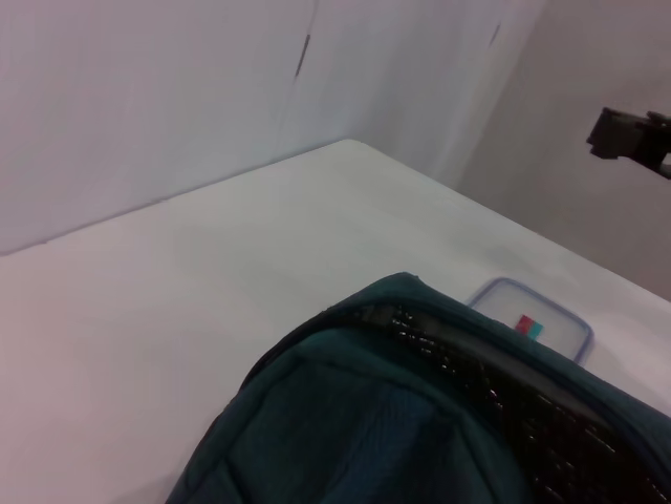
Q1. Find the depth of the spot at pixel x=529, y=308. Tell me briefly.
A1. Depth: 55cm.

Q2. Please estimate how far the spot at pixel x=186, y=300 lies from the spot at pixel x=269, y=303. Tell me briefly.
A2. That's roughly 7cm.

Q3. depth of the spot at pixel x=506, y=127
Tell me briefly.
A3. 167cm, roughly.

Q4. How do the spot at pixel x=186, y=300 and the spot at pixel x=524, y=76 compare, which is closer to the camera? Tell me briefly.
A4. It's the spot at pixel x=186, y=300.

